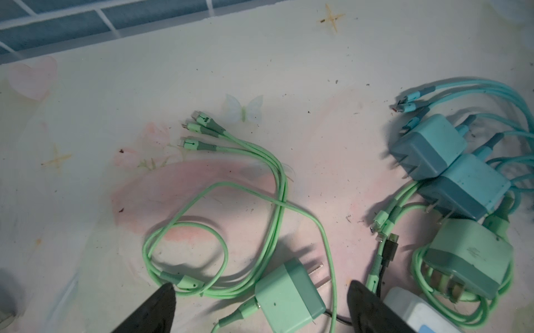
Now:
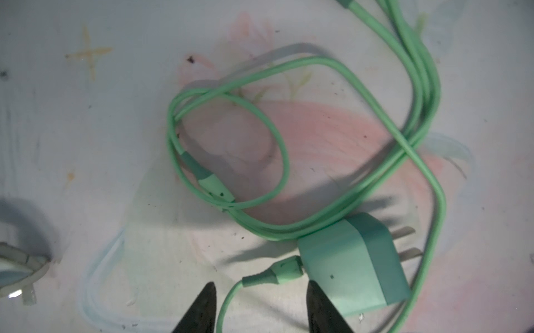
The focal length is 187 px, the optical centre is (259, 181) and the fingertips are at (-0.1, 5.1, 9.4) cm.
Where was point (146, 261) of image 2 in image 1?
[96, 293]
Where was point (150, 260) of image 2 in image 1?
[99, 291]
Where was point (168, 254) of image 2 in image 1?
[113, 282]
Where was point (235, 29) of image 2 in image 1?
[146, 130]
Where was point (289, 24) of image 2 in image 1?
[175, 124]
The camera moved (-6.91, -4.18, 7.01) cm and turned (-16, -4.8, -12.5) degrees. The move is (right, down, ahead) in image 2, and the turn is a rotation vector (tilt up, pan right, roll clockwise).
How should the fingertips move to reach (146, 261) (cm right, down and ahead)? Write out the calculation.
Match in image 1: (96, 293)
Lens distortion: small
Without the rotation = (96, 293) rotated by (16, 4.8, 12.5) degrees = (122, 197)
Disparity in y = 197 − 261 = -64 px
Pixels from centre = 197 − 181 = 16 px
Depth = (focal length × move down − pixels from centre × move ahead) / disparity = (187 × (-4.18) − 16 × 7.01) / (-64) = (-781.66 − 112.16) / (-64) = -893.82 / (-64) = 14.0 cm
Right of the camera ≈ -8.4 cm
Down from the camera ≈ 5.5 cm
Offset = (right, down, depth) − fingertips = (-8.4, 5.5, 14.0) − (-0.1, 5.1, 9.4) = (-8.3, 0.4, 4.6) cm
If I closed now, would that point be between the fingertips? no
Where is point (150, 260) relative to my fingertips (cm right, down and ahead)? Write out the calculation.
Match in image 1: (99, 291)
Lens distortion: small
Without the rotation = (99, 291) rotated by (16, 4.8, 12.5) degrees = (125, 196)
Disparity in y = 196 − 260 = -64 px
Pixels from centre = 196 − 181 = 15 px
Depth = (focal length × move down − pixels from centre × move ahead) / disparity = (187 × (-4.18) − 15 × 7.01) / (-64) = (-781.66 − 105.15) / (-64) = -886.81 / (-64) = 13.9 cm
Right of the camera ≈ -8.1 cm
Down from the camera ≈ 5.4 cm
Offset = (right, down, depth) − fingertips = (-8.1, 5.4, 13.9) − (-0.1, 5.1, 9.4) = (-8.0, 0.3, 4.5) cm
If I closed now, would that point be between the fingertips? no
